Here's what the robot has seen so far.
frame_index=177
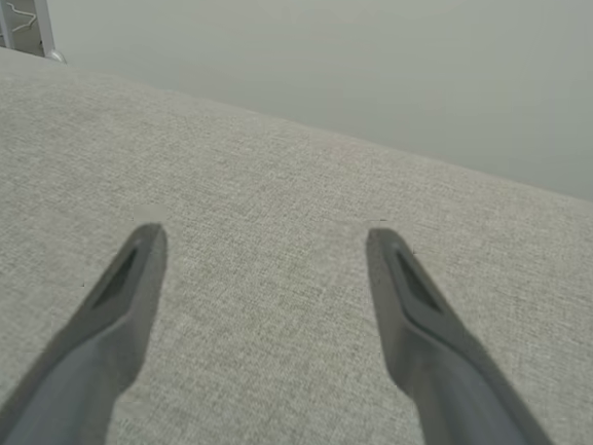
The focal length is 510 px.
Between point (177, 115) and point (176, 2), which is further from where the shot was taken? point (176, 2)
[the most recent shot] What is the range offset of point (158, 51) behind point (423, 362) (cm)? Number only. 54.1
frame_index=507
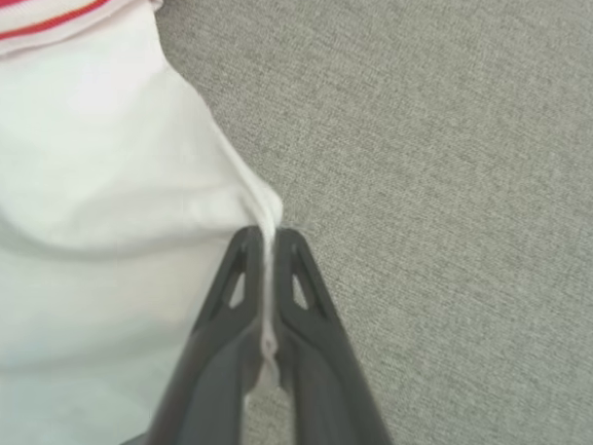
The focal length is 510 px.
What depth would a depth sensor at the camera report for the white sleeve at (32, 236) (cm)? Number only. 11.4
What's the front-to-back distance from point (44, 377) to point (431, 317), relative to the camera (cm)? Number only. 5.2
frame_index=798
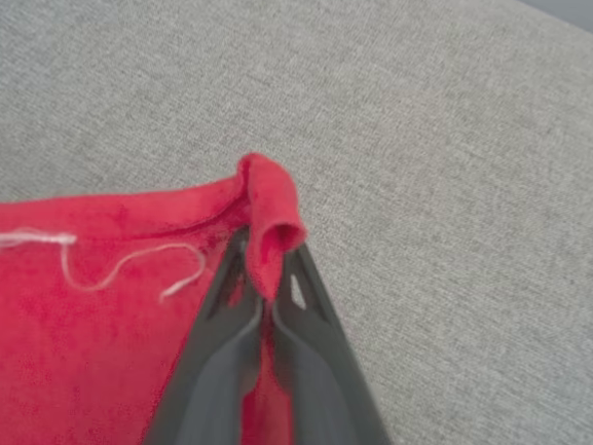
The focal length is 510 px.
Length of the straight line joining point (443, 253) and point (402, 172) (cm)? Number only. 3.4
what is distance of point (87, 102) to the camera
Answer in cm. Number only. 18.9
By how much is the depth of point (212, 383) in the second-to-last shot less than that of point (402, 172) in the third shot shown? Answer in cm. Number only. 13.3
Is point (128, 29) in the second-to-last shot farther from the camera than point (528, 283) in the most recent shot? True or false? false
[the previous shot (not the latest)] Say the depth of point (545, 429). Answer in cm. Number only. 18.4
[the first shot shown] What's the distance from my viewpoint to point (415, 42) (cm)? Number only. 48.1
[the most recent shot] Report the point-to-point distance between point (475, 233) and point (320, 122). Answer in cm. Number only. 7.2
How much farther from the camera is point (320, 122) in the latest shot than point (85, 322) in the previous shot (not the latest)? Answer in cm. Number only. 7.9
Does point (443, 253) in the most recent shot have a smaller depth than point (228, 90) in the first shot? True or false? true
